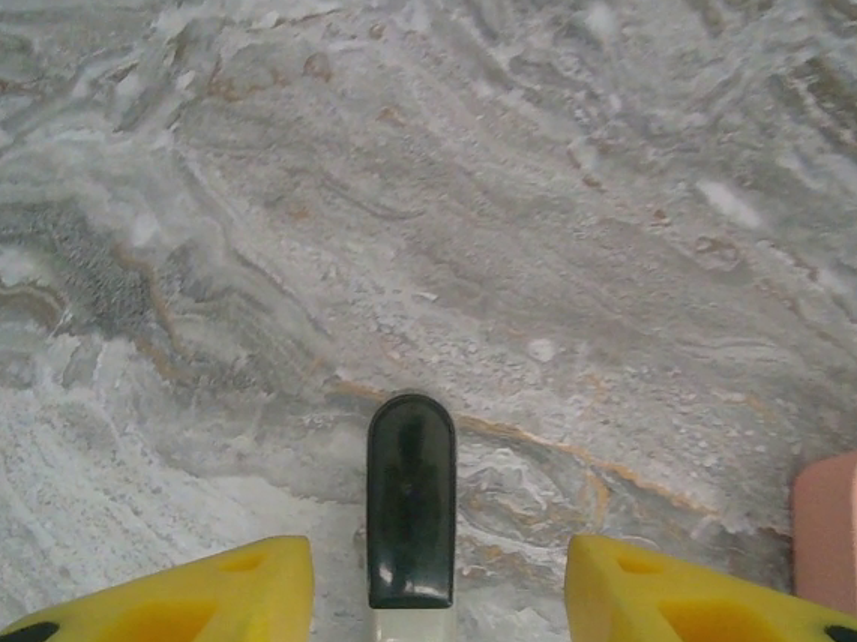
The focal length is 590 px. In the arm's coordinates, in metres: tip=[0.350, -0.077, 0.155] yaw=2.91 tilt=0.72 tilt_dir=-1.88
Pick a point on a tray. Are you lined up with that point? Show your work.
Tray: pixel (844, 528)
Spot straight below the gripper: (420, 541)
Error right in the picture ≈ 0.148 m
Error up in the picture ≈ 0.002 m
Picture right, in the arm's axes = (cos(yaw), sin(yaw)) = (cos(2.91), sin(2.91)) = (-0.973, 0.230)
Picture up, in the arm's axes = (-sin(yaw), cos(yaw)) = (-0.230, -0.973)
Move = error right × picture right + error up × picture up = 0.148 × (-0.973, 0.230) + 0.002 × (-0.230, -0.973) = (-0.144, 0.032) m
New position = tip + move = (0.350, -0.077) + (-0.144, 0.032) = (0.206, -0.045) m
Distance to move = √((-0.144)² + 0.032²) = 0.148 m
Lined up (within 0.02 m)? 0.148 ≥ 0.02, so no
